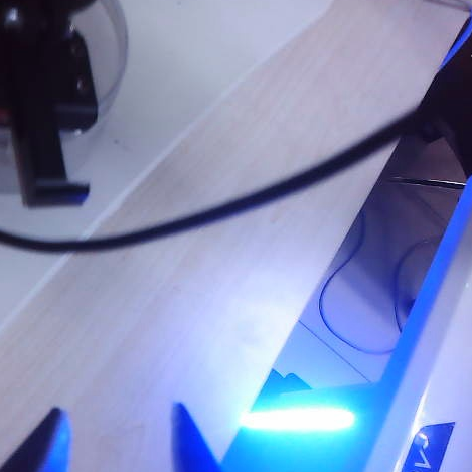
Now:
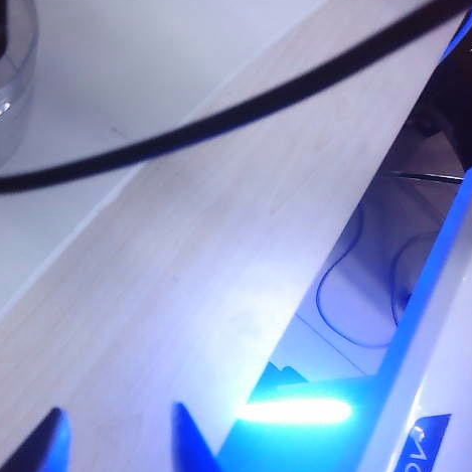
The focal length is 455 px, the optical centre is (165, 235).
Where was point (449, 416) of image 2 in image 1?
[453, 424]
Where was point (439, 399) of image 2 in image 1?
[443, 406]
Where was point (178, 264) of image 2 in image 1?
[180, 272]
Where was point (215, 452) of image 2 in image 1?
[219, 458]
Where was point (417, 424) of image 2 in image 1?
[421, 431]
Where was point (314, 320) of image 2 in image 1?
[317, 327]
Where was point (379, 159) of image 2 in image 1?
[381, 167]
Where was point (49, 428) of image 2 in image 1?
on the gripper
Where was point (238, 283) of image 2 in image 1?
[240, 291]
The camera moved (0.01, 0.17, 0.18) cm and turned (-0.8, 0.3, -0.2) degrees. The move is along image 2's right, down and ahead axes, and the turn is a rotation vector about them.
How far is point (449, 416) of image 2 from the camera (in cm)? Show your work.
Match in image 1: (453, 424)
Lens distortion: small
With the camera's turn undone = (453, 424) rotated by (0.8, -0.3, 0.2) degrees = (447, 417)
Shift in x = 447 - 449 = -2 px, too small to triangulate
Depth by eye ≈ 33.9 cm
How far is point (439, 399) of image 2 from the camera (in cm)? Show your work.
Match in image 1: (443, 406)
Lens distortion: small
With the camera's turn undone = (443, 406) rotated by (0.8, -0.3, 0.2) degrees = (438, 399)
Shift in x = 438 - 439 = -1 px, too small to triangulate
Depth by eye ≈ 34.2 cm
